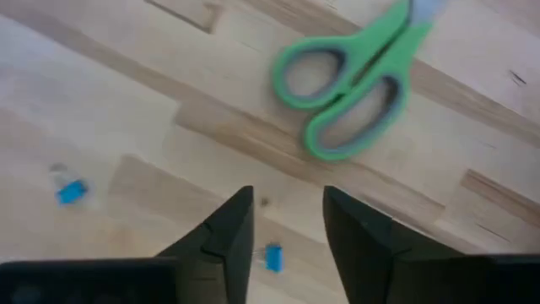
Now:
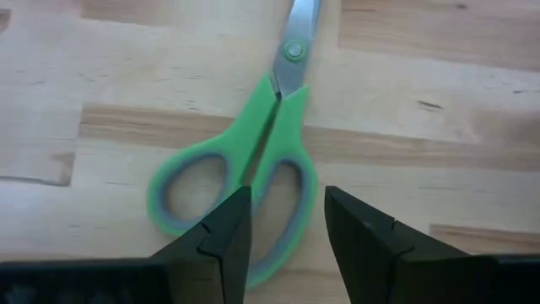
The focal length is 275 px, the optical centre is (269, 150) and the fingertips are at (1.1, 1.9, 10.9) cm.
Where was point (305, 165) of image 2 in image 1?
[405, 85]
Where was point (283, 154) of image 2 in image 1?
[390, 71]
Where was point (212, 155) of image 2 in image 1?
[332, 51]
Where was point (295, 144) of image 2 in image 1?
[402, 69]
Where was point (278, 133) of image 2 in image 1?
[393, 54]
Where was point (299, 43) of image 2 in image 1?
out of view
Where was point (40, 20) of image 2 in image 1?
out of view
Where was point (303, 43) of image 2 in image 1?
out of view
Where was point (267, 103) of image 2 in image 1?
[393, 26]
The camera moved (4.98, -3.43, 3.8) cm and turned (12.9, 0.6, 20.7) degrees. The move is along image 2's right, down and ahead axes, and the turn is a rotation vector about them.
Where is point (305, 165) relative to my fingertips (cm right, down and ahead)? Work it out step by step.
Match in image 1: (405, 85)
Lens distortion: small
Corrected for the turn = (405, 85) rotated by (-12.9, -0.6, -20.7) degrees = (376, 106)
Shift in x = 376 - 305 = 71 px
Pixels from centre = 376 - 269 = 107 px
Depth = (focal length × move right - pixels from centre × move ahead) / shift = (275 × 4.98 - 107 × 3.8) / 71 = (1369.5 - 406.6) / 71 = 962.9 / 71 = 13.6 cm
Right of the camera = (x - centre x) × depth / focal length = (305 - 269) × 13.6 / 275 = 1.8 cm
Down from the camera = (y - centre y) × depth / focal length = (165 - 150) × 13.6 / 275 = 0.7 cm
Offset = (right, down, depth) - fingertips = (1.8, 0.7, 13.6) - (1.1, 1.9, 10.9) = (0.7, -1.2, 2.7) cm
Between the fingers? no
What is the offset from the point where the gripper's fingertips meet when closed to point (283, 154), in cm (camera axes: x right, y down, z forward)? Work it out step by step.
Match in image 1: (390, 71)
Lens distortion: small
Corrected for the turn = (390, 71) rotated by (-12.9, -0.6, -20.7) degrees = (357, 99)
Shift in x = 357 - 283 = 74 px
Pixels from centre = 357 - 269 = 88 px
Depth = (focal length × move right - pixels from centre × move ahead) / shift = (275 × 4.98 - 88 × 3.8) / 74 = (1369.5 - 334.4) / 74 = 1035.1 / 74 = 14.0 cm
Right of the camera = (x - centre x) × depth / focal length = (283 - 269) × 14.0 / 275 = 0.7 cm
Down from the camera = (y - centre y) × depth / focal length = (154 - 150) × 14.0 / 275 = 0.2 cm
Offset = (right, down, depth) - fingertips = (0.7, 0.2, 14.0) - (1.1, 1.9, 10.9) = (-0.4, -1.7, 3.1) cm
Between the fingers? no
